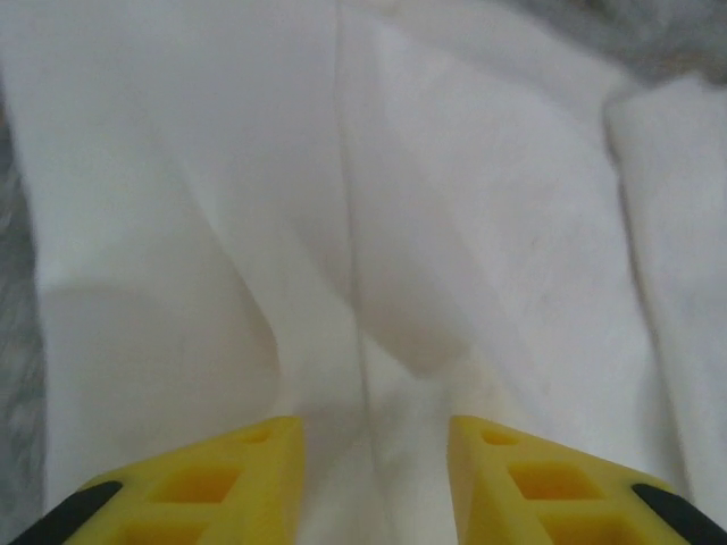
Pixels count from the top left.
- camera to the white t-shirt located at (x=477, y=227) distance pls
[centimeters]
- 12.4 cm
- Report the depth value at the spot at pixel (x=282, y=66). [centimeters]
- 11.1 cm
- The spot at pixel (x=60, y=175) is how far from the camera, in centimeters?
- 9.4 cm
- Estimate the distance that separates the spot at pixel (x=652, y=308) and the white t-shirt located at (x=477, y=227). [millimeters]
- 68 mm
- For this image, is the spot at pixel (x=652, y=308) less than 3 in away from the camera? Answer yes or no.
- no
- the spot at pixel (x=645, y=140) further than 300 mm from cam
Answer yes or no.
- no
